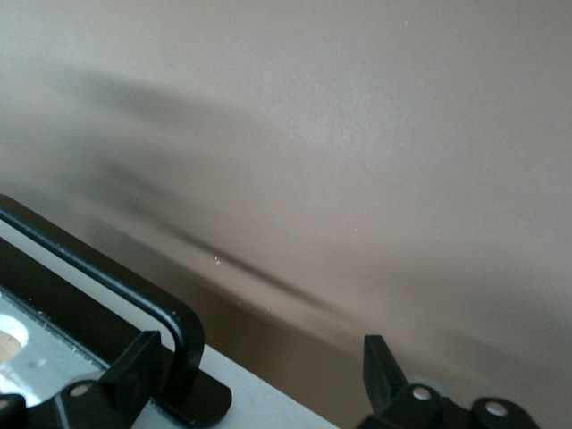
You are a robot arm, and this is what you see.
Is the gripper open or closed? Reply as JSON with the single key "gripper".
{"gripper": "open"}
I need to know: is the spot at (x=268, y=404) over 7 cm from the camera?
yes
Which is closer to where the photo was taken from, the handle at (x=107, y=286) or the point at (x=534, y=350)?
the handle at (x=107, y=286)
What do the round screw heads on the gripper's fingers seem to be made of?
Metal
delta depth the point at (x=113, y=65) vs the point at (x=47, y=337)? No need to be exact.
approx. 17 cm
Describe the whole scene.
A smooth, plain greyish-beige surface with soft shadows fills most of the view. At the lower left is a black bar-shaped handle with rounded corners, by a pale flat piece that has an opening in it. Two black gripper fingers come in from the bottom edge.
